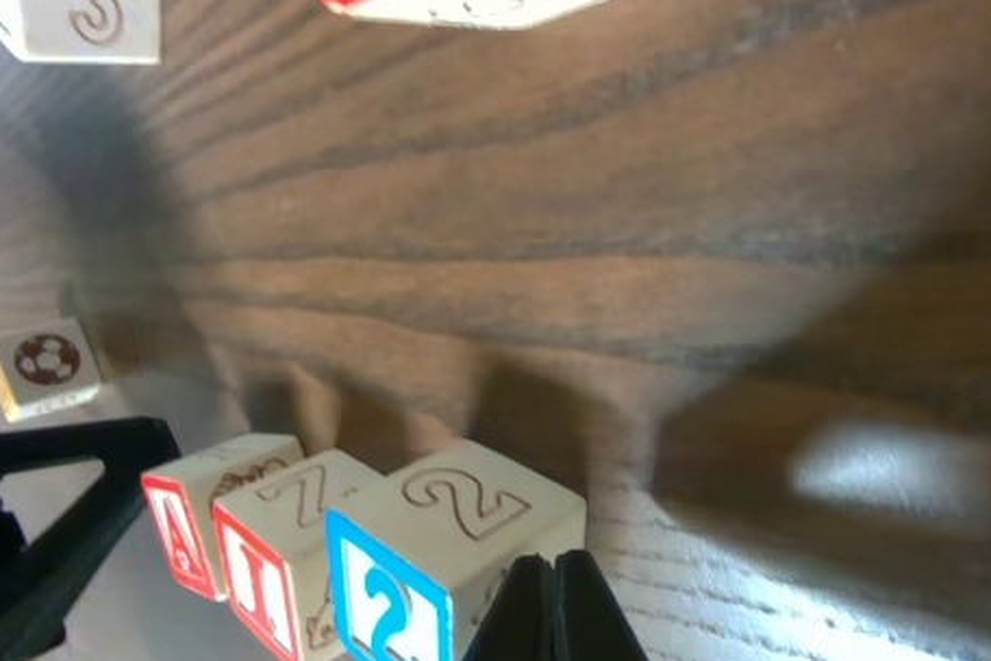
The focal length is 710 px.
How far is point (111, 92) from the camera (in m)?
0.200
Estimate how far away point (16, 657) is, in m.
0.188
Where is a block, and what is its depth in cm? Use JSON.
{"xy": [431, 533], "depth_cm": 10.3}
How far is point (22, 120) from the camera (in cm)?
26.2
